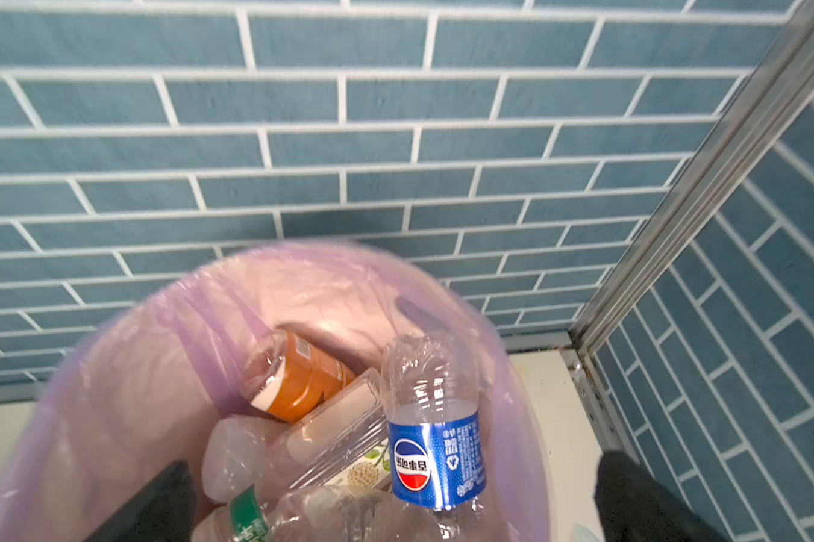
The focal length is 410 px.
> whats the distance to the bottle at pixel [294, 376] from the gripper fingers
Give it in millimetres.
Approximately 236 millimeters
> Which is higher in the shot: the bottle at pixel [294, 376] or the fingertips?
The bottle at pixel [294, 376]
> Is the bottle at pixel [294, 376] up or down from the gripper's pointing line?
Down
